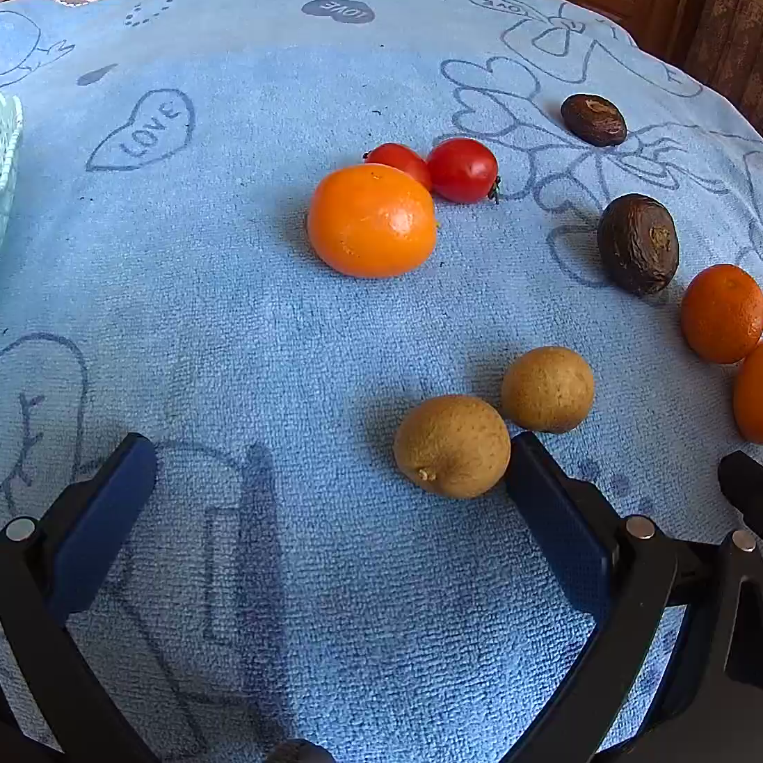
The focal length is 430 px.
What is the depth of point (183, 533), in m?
0.094
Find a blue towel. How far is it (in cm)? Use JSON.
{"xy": [287, 589], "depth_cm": 8.6}
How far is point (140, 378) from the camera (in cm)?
12.1
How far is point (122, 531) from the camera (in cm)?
8.3
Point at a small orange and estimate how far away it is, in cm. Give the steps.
Position in the image: (372, 219)
Opposite edges: (307, 220), (435, 220)
Size in pixels = 435 - 307 = 128 px
Physical size ≈ 3.9 cm
Depth = focal length · physical size / size in pixels = 430 · 3.9 / 128 = 13.1 cm
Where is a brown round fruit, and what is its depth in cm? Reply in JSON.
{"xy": [638, 244], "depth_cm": 12.5}
